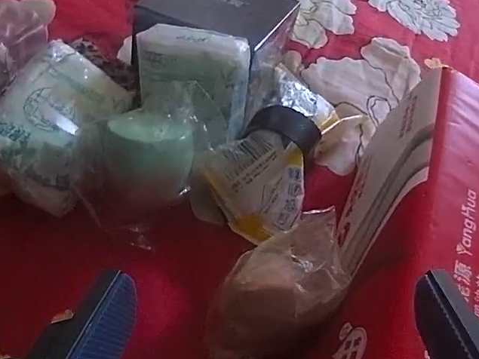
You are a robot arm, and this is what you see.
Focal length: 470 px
Q1. If paint floods the photo upward from the bottom, does the bunny stay clear of it longer than the bagged brown puff?
[A] no
[B] yes
A1. [B] yes

Q2. To crop the bunny out of this picture while leaving the bagged brown puff in, which edge, left or right, should the crop come from?
[A] left
[B] right
A2. [A] left

Q3. Suppose a tracker confused the two and placed the bunny at the bagged brown puff's location. In the image, is its error toward the left or right?
[A] right
[B] left
A3. [A] right

Q4. Looking from the bottom of the picture upward, is the bagged brown puff seen later than the bunny?
[A] yes
[B] no
A4. [B] no

Q5. Would the red box at column 440, row 240 have to move rightward in the picture to reach its centre?
[A] yes
[B] no
A5. [B] no

Q6. Is there more horizontal room between the red box at column 440, row 240 and the right edge of the photo than between it and the left edge?
[A] no
[B] yes
A6. [A] no

